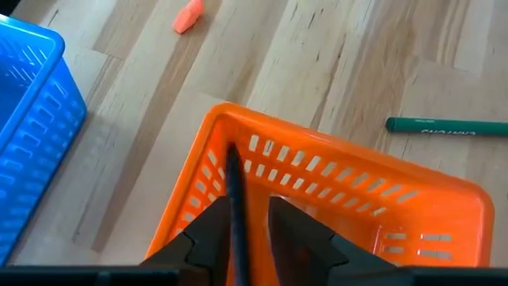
Question: How much space is there between your fingertips and the orange bin seen at (413, 213)? Reply in plain English.
Answer: The Euclidean distance from the gripper fingertips to the orange bin seen at (413, 213) is 3.0 in.

Question: how much left or right till im lined up with the blue bin seen at (17, 133)
Reply in plain English.
Answer: I need to move sideways to line up with the blue bin seen at (17, 133), and the move is 4.1 in left.

Question: So how far away from us is the blue bin seen at (17, 133) in this picture? Reply in plain English.
Answer: Measured from the camera, the blue bin seen at (17, 133) is 5.0 in away.

